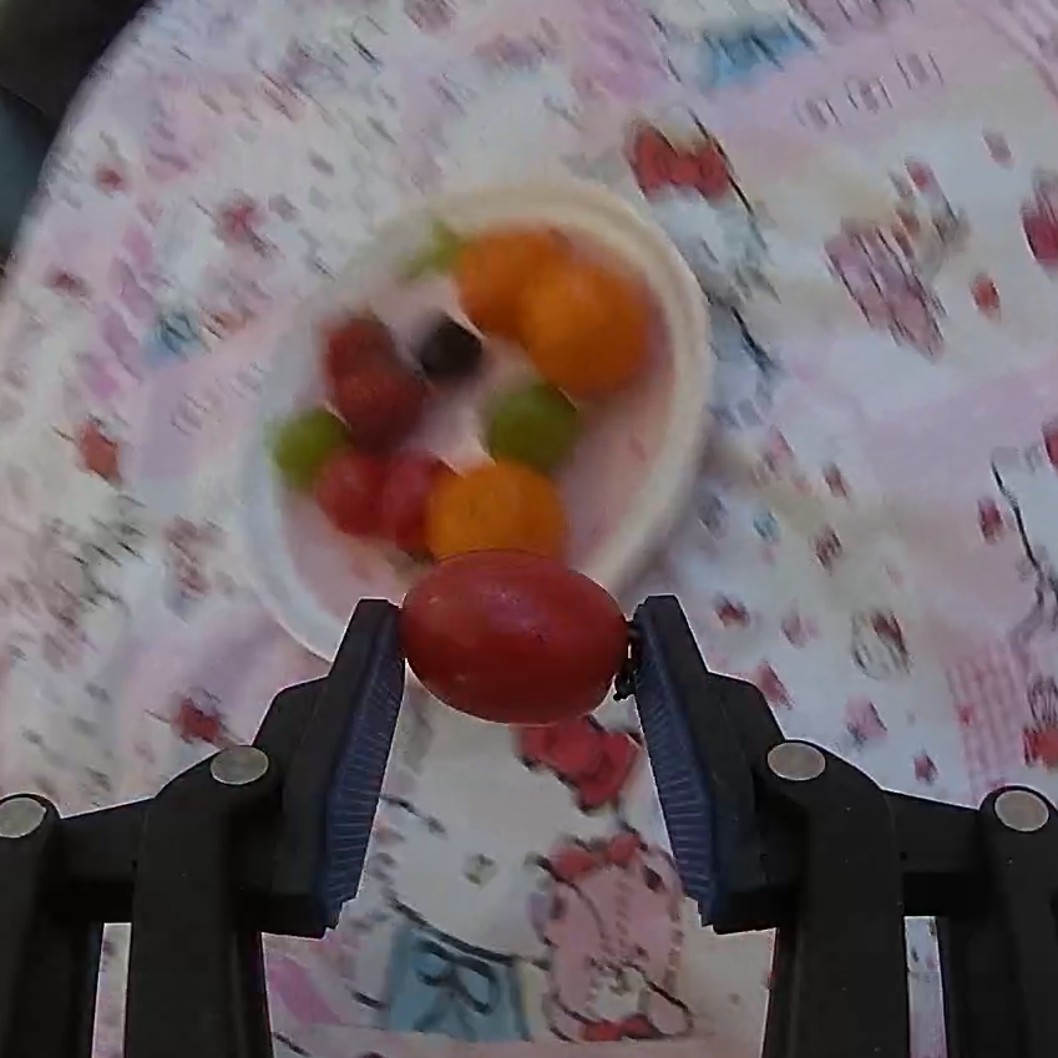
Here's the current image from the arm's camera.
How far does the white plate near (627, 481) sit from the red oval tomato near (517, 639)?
Best guess: 143 mm.

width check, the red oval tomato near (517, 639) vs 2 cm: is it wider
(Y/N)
Y

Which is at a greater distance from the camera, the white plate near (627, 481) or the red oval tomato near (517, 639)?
The white plate is farther.

